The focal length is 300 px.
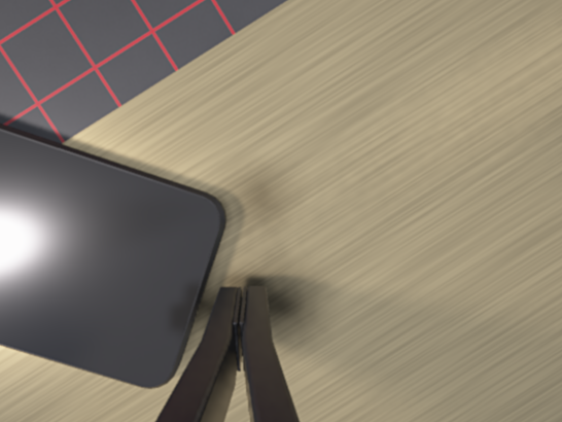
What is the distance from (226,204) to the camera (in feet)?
0.370

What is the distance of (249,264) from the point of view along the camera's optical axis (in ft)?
0.376

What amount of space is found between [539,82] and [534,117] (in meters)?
0.013

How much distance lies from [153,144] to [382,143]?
86 millimetres

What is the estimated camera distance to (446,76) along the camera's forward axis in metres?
0.116

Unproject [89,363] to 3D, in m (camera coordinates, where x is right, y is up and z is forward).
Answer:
(-0.069, -0.055, 0.104)

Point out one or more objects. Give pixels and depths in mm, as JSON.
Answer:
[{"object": "phone", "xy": [69, 251], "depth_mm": 101}]

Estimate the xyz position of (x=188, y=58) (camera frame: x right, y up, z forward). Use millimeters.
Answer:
(-34, 56, 109)

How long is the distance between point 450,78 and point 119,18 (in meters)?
0.124

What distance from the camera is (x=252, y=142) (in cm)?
11.2

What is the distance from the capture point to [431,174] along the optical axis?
118mm

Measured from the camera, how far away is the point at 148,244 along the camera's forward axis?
0.103 meters

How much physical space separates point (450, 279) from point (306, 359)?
65mm

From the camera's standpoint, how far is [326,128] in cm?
11.4

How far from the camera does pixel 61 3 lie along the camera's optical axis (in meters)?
0.105
